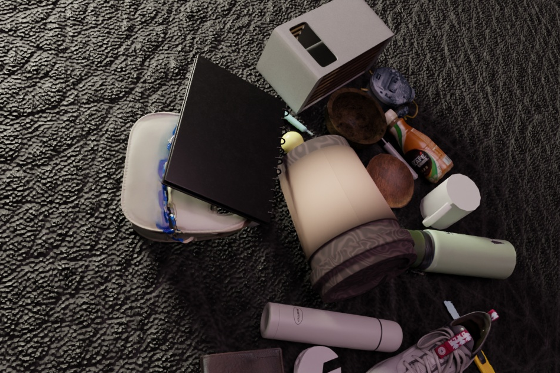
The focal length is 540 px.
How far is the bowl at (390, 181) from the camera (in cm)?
101.4
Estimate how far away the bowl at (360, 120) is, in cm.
101.6
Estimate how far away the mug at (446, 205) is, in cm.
100.9
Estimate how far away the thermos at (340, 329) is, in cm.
83.5
